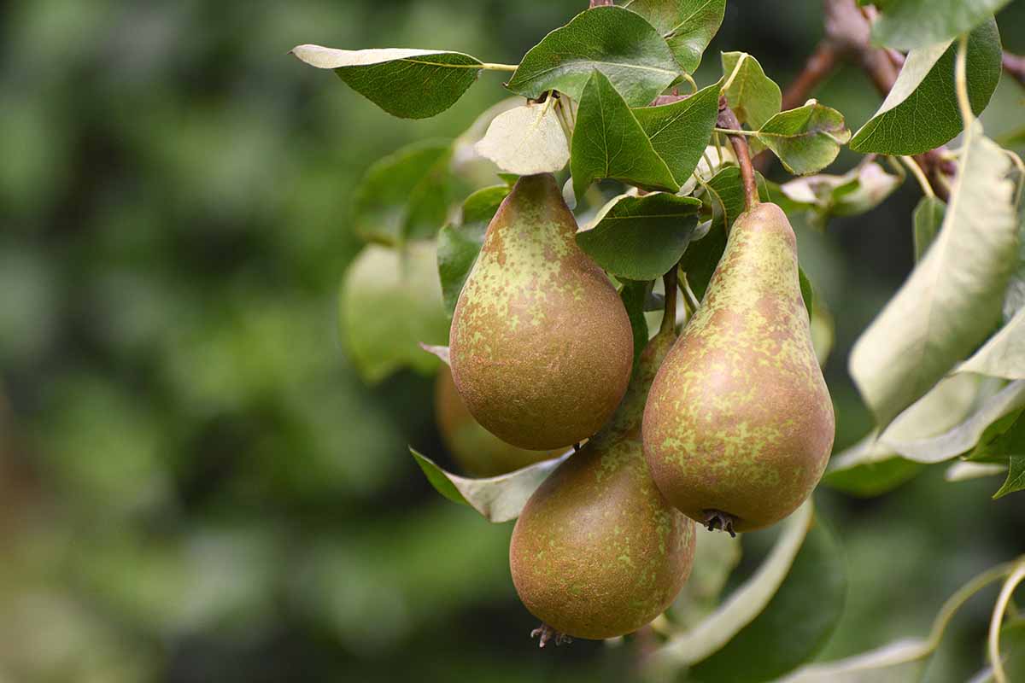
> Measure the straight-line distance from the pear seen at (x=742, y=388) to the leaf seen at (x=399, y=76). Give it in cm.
A straight line from the pear seen at (x=742, y=388) to the leaf seen at (x=399, y=76) would be 16.0 centimetres long.
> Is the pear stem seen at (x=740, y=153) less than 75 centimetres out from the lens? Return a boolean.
true
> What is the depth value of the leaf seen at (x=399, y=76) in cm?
The z-distance from the camera to the leaf seen at (x=399, y=76) is 59.1 centimetres.
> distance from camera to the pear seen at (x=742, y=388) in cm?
The range from the camera to the pear seen at (x=742, y=388) is 53.8 centimetres.
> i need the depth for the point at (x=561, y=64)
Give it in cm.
Measured from the camera, the point at (x=561, y=64) is 57.6 centimetres away.
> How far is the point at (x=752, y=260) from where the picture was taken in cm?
The point at (x=752, y=260) is at a depth of 56.3 centimetres.
